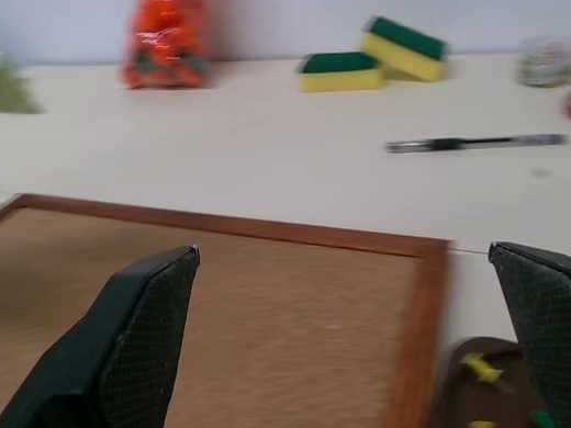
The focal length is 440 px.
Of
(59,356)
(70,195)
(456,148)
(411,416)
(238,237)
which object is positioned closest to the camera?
(59,356)

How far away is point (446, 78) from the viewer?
1.660ft

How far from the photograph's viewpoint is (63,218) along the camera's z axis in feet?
1.222

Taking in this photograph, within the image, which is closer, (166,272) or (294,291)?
(166,272)

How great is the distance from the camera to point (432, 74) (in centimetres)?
49.9

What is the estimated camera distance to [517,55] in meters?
0.529

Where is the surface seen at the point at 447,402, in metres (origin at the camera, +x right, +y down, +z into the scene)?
(0.071, 0.083, 0.185)

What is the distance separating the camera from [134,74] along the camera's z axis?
2.136 feet

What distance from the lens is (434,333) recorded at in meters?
0.211

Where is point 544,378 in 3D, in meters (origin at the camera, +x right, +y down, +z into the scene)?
(0.049, 0.031, 0.079)

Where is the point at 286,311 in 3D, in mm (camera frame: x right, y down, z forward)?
(0, 55, 245)

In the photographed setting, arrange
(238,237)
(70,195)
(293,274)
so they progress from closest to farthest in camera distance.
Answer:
(293,274), (238,237), (70,195)

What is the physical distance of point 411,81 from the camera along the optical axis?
51.7 centimetres

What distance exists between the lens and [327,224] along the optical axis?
0.318m

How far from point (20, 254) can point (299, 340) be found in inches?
9.70

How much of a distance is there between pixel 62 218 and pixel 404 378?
31.1cm

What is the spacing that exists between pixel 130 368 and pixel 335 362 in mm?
161

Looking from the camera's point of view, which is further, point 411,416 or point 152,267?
point 411,416

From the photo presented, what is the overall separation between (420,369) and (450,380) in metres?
0.014

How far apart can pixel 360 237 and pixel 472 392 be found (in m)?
0.119

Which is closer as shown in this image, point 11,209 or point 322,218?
point 322,218

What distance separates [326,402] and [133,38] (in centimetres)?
59.9

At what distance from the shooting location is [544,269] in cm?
8.0
